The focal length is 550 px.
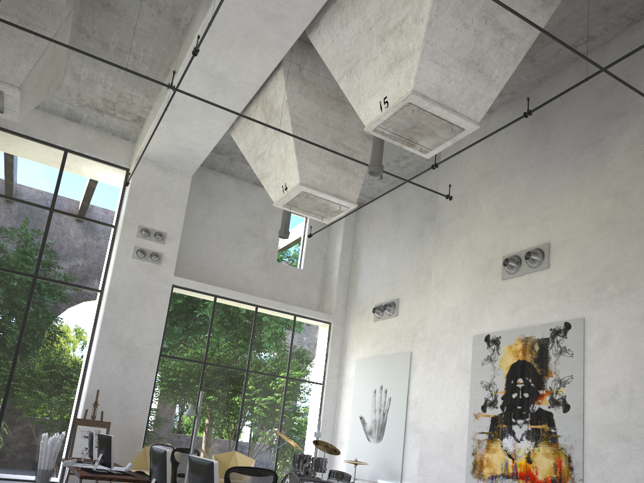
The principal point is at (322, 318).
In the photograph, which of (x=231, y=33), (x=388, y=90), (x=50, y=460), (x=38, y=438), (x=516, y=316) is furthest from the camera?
(x=38, y=438)

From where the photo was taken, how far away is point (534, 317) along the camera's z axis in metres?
9.32

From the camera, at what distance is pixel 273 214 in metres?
16.0

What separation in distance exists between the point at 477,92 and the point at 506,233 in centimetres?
361

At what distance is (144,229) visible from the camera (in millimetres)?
13216

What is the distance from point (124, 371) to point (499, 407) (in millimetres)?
8205

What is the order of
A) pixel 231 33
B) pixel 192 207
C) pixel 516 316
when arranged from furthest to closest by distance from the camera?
pixel 192 207
pixel 516 316
pixel 231 33

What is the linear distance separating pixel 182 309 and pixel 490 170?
78.9 feet

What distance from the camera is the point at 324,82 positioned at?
10.1 meters

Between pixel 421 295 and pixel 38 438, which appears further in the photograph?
pixel 38 438

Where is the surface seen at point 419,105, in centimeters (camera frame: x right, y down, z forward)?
(127, -278, 721)

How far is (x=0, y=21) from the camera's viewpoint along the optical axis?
733 centimetres

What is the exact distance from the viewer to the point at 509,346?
9.65 m

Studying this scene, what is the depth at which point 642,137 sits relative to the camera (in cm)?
827

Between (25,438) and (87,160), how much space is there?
13848 millimetres

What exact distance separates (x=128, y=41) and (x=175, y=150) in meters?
2.77

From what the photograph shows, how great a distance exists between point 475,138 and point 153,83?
274 inches

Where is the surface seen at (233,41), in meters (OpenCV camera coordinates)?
(-1.48, -4.60, 9.18)

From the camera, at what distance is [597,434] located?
790cm

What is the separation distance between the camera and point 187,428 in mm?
58503

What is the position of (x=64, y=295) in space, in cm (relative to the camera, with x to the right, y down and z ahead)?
(-1291, -112, 2770)

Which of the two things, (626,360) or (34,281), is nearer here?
(626,360)

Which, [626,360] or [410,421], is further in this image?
[410,421]
